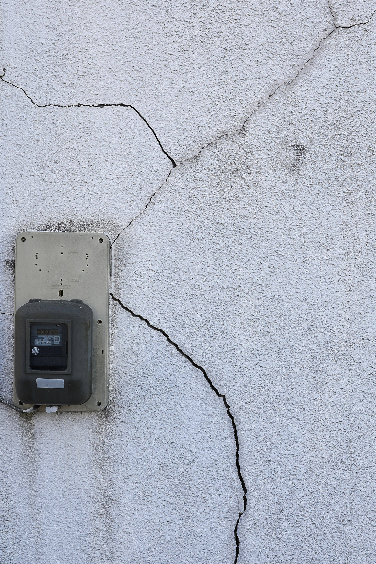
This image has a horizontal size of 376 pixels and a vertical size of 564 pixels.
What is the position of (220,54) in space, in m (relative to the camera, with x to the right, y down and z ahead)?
(0.09, -0.65, 1.57)

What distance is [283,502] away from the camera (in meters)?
1.57

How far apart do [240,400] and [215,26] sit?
1.06 m

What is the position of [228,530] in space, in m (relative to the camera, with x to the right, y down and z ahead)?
(0.11, 0.70, 1.57)

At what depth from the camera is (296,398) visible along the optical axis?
157cm

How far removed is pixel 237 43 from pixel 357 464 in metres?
1.24

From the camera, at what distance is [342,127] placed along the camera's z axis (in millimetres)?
1573

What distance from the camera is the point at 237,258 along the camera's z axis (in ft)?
5.17

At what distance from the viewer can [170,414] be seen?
158cm

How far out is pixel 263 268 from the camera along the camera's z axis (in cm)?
157

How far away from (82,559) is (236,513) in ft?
1.47

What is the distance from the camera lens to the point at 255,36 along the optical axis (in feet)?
5.12

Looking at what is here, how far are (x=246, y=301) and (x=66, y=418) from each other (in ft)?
1.99

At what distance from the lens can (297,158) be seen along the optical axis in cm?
157

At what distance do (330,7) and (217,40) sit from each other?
334 mm

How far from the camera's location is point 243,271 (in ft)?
5.17

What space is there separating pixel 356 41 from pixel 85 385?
123 cm

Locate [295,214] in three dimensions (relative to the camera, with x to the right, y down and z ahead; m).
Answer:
(0.31, -0.19, 1.57)
